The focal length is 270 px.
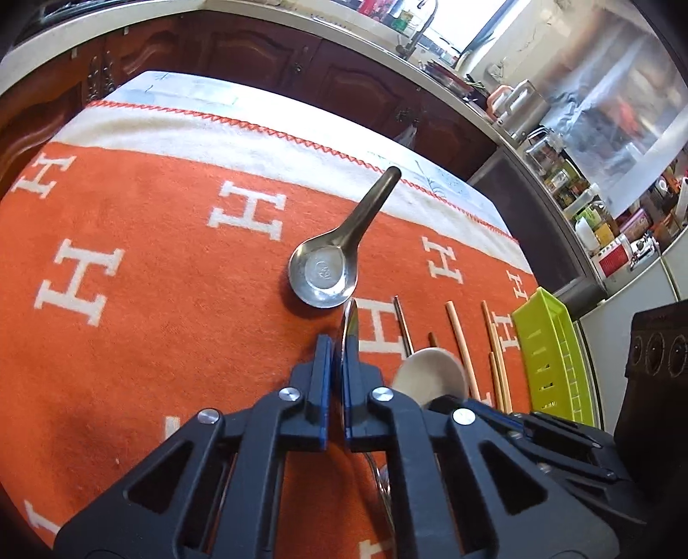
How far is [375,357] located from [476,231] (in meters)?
0.261

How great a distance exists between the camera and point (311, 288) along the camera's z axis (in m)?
0.140

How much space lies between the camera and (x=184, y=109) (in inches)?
7.40

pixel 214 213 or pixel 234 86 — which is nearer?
pixel 214 213

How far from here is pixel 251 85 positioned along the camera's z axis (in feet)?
1.906

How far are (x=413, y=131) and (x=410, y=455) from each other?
90.9 cm

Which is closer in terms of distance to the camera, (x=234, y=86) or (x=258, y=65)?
(x=234, y=86)

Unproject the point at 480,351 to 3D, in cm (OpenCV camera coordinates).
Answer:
(12.0, 6.7, 19.1)

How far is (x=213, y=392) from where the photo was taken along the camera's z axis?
0.315 feet

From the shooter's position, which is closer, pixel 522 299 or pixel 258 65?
pixel 522 299

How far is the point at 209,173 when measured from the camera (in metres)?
0.159

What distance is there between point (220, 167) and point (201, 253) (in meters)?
0.077

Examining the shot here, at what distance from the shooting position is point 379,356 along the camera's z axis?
0.146 meters

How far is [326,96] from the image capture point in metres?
0.651

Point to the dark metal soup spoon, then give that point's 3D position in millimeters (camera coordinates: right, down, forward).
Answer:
(327, 271), at (-5, 0, 153)

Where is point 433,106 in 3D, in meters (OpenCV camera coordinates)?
(0.315, -0.534, 0.698)

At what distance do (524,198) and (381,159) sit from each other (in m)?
0.699

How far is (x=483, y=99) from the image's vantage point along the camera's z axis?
930 mm
